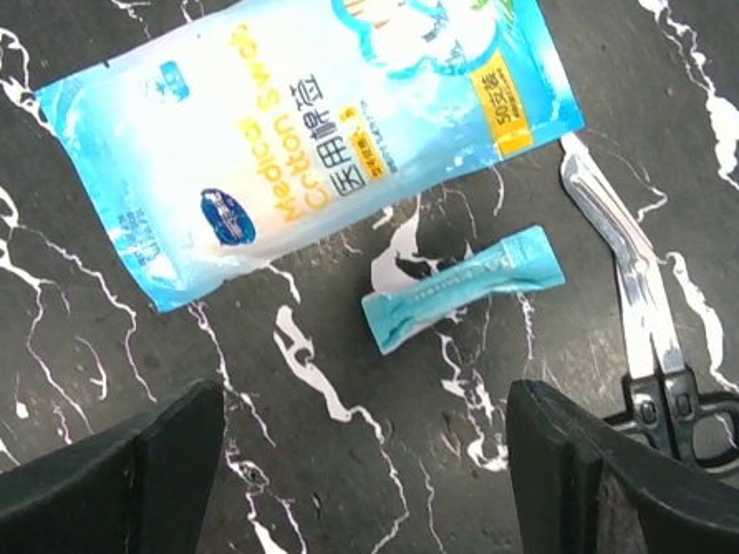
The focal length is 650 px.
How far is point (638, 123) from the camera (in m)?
0.233
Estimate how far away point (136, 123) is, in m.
0.237
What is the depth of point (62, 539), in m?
0.076
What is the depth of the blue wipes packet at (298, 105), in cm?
23.6
